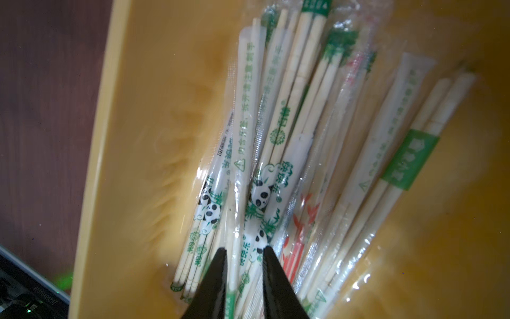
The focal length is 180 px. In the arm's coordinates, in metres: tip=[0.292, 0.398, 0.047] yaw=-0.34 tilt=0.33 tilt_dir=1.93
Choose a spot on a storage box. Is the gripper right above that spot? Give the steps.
Storage box: at (110, 143)
Where the gripper would land: (256, 238)
Gap right in the picture ≈ -0.050 m
Gap up in the picture ≈ 0.061 m
Picture right, in the arm's axes = (cos(yaw), sin(yaw)) = (cos(-0.34), sin(-0.34)) = (0.943, -0.333)
Picture up, in the arm's axes = (-sin(yaw), cos(yaw)) = (0.333, 0.943)
Move = gap right × picture right + gap up × picture up = -0.050 × (0.943, -0.333) + 0.061 × (0.333, 0.943) = (-0.027, 0.074) m
Goal = tip + move = (0.292, 0.398) + (-0.027, 0.074) = (0.265, 0.472) m
Distance to move = √((-0.027)² + 0.074²) = 0.079 m
Lined up (within 0.02 m)? 0.079 ≥ 0.02, so no
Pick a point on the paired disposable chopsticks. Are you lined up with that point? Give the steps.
Paired disposable chopsticks: at (289, 116)
Where the gripper would land: (256, 238)
Gap right in the picture ≈ 0.017 m
Gap up in the picture ≈ 0.071 m
Picture right, in the arm's axes = (cos(yaw), sin(yaw)) = (cos(-0.34), sin(-0.34)) = (0.943, -0.333)
Picture up, in the arm's axes = (-sin(yaw), cos(yaw)) = (0.333, 0.943)
Move = gap right × picture right + gap up × picture up = 0.017 × (0.943, -0.333) + 0.071 × (0.333, 0.943) = (0.040, 0.061) m
Goal = tip + move = (0.292, 0.398) + (0.040, 0.061) = (0.332, 0.459) m
Distance to move = √(0.040² + 0.061²) = 0.073 m
Lined up (within 0.02 m)? 0.073 ≥ 0.02, so no
